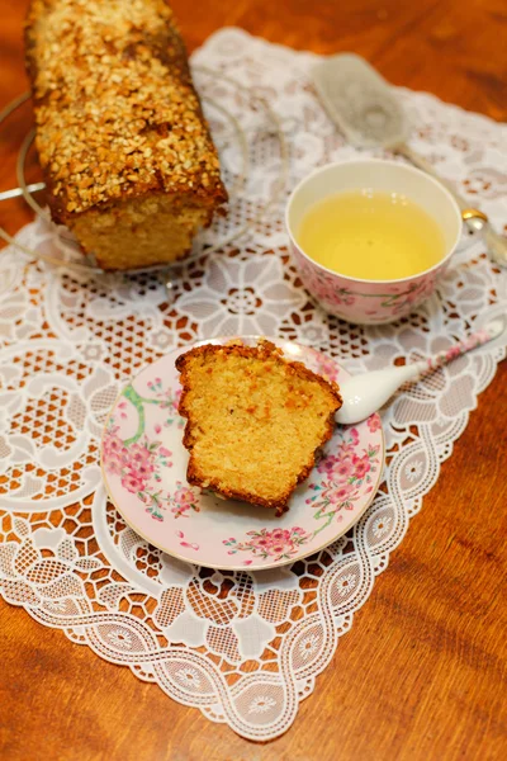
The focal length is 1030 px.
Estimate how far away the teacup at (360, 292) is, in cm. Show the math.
Edge pixels: (286, 230), (462, 230)
True size ~ 10.1 cm
Size in the image = 462 - 286 = 176 px
Depth = focal length * true size / size in the image = 1030 * 10.1 / 176 = 59.1 cm
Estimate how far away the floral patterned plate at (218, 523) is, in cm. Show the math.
Edge pixels: (101, 454), (383, 454)
True size ~ 14.3 cm
Size in the image = 383 - 101 = 282 px
Depth = focal length * true size / size in the image = 1030 * 14.3 / 282 = 52.2 cm
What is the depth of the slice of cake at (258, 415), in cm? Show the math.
Edge pixels: (261, 339), (261, 508)
True size ~ 8.5 cm
Size in the image = 508 - 339 = 169 px
Depth = focal length * true size / size in the image = 1030 * 8.5 / 169 = 51.8 cm
